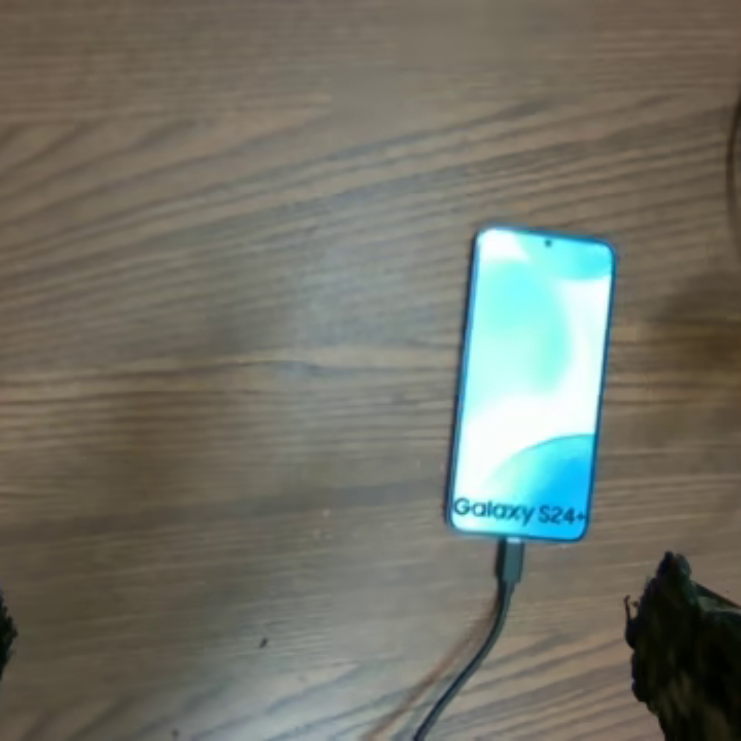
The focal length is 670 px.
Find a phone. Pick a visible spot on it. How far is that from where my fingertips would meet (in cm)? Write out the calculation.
Where the fingertips would meet: pixel (327, 607), depth ≈ 9.5 cm
Phone: pixel (544, 274), depth ≈ 34.3 cm
Forward = object depth - fingertip depth = 34.3 - 9.5 = 24.8 cm
Right of the fingertips ≈ 10.9 cm
Down from the fingertips ≈ -8.3 cm
Distance = √(forward² + right² + down²) = √(24.8² + 10.9² + (-8.3)²) = 28.3 cm
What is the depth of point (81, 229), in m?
0.33
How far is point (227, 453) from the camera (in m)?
0.33
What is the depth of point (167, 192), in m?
0.33
